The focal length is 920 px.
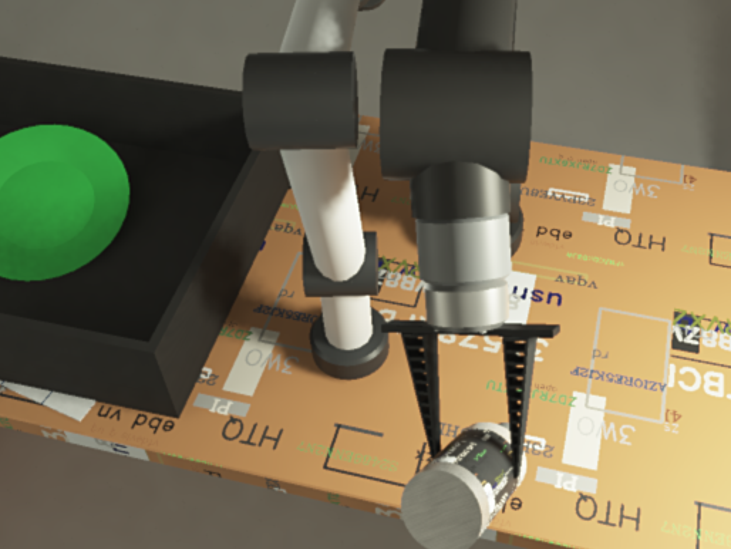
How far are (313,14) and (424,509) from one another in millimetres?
366

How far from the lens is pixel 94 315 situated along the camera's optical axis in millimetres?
1101

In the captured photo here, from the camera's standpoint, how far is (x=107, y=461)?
1.980 meters

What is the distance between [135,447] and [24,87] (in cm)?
55.7

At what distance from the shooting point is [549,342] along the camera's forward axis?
1.041 meters

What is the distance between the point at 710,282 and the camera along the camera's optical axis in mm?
1083

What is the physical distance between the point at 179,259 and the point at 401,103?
1.983 ft

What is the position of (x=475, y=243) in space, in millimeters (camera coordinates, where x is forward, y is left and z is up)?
(633, -76, 21)

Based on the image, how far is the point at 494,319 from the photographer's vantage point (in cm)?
64.8

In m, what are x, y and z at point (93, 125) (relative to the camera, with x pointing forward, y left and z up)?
(1.284, 0.373, 0.205)

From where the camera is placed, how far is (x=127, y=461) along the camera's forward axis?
77.85 inches

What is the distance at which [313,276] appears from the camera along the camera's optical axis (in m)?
0.910

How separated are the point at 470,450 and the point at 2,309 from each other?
2.233 feet

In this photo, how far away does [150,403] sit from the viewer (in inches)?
39.20
